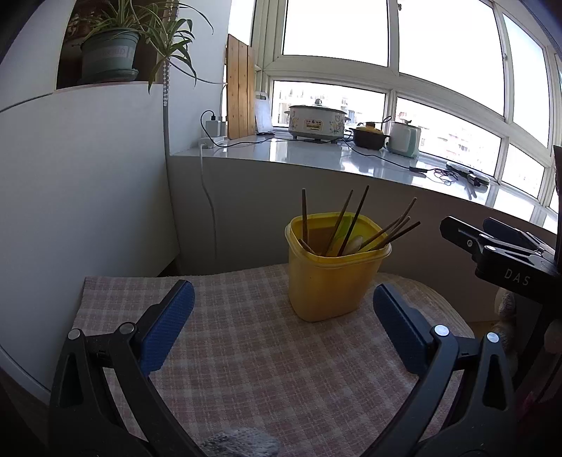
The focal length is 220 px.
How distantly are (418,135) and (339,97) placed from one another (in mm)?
466

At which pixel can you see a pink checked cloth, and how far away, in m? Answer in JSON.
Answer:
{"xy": [267, 359], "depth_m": 0.252}

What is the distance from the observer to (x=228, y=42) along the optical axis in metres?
0.573

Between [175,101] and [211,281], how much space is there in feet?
1.513

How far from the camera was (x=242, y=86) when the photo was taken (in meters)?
0.765

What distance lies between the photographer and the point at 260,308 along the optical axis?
1.097 ft

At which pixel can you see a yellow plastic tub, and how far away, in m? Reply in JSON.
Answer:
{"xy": [331, 278], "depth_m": 0.257}

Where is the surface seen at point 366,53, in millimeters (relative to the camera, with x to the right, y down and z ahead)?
(448, -889, 813)

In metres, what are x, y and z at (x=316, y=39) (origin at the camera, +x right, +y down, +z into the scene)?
(0.185, -0.977, 0.837)

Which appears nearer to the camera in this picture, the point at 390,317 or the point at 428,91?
the point at 390,317

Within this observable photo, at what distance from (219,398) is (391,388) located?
0.225 m

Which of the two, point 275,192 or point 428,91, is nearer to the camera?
point 275,192

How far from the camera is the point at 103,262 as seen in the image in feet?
1.133

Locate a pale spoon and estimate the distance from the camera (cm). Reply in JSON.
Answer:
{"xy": [352, 244], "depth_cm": 32.6}

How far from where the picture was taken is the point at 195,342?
0.853ft

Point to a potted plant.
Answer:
(112, 53)

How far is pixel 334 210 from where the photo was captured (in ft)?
1.503

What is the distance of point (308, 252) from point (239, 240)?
338mm

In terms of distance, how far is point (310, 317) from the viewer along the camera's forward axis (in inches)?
12.05

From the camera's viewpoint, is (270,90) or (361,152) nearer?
(361,152)

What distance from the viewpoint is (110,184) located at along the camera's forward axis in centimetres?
34.3
